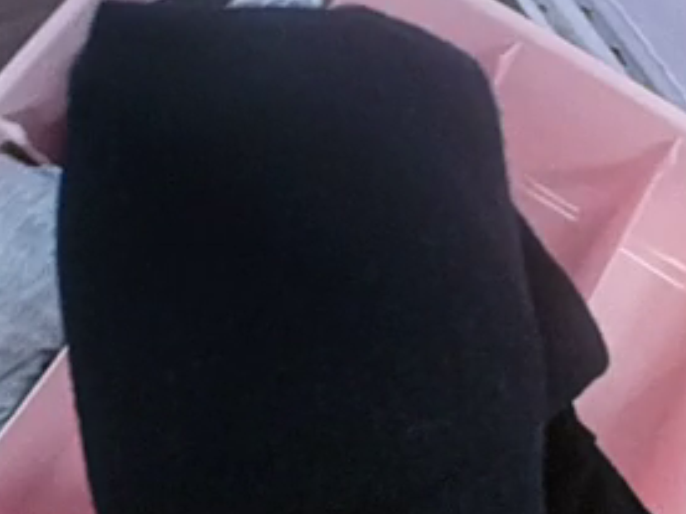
distance from camera to point (684, 43)?
Maybe 37.9 centimeters.
distance from camera to point (597, 145)?
Maybe 27.2 centimeters.
distance from camera to point (53, 326)?
Maybe 23.7 centimeters.
distance from camera to point (642, 366)?
Maybe 30.3 centimeters.
